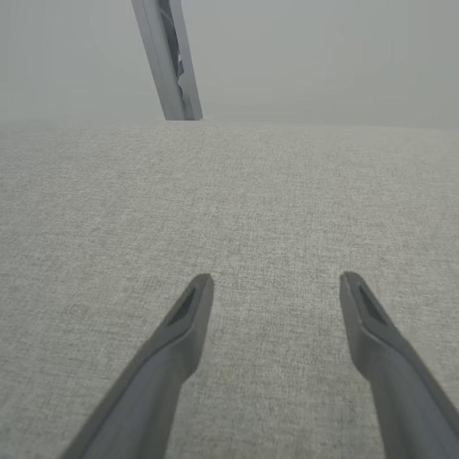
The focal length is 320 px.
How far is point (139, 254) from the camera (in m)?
0.156
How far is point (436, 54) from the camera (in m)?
0.463
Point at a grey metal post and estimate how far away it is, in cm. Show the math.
Position in the image: (167, 57)
Edges: (149, 63), (190, 55)
Size in pixels = √((190 − 149)² + (63 − 55)²) = 42 px
Actual size ≈ 7.2 cm
Depth = focal length × actual size ÷ size in pixels = 320 × 7.2 ÷ 42 = 54.9 cm
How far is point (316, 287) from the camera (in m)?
0.140
